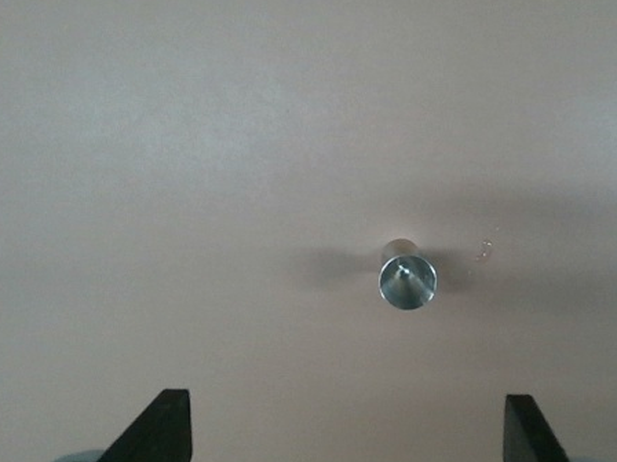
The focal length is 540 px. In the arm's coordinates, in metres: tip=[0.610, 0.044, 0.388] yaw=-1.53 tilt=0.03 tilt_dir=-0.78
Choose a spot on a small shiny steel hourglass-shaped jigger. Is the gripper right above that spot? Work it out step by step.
Small shiny steel hourglass-shaped jigger: pixel (405, 277)
Spot straight below the gripper: (365, 251)
Offset right in the picture: about 0.035 m
Offset up in the picture: about -0.006 m
Picture right, in the arm's axes = (cos(yaw), sin(yaw)) = (cos(-1.53), sin(-1.53)) = (0.041, -0.999)
Picture up, in the arm's axes = (-sin(yaw), cos(yaw)) = (0.999, 0.041)
Move = offset right * picture right + offset up * picture up = 0.035 * (0.041, -0.999) + (-0.006) * (0.999, 0.041) = (-0.005, -0.035) m
New position = tip + move = (0.610, 0.044) + (-0.005, -0.035) = (0.605, 0.009) m
Length of the move = sqrt((-0.005)^2 + (-0.035)^2) = 0.035 m
Lined up (within 0.02 m)? 0.035 >= 0.02, so no
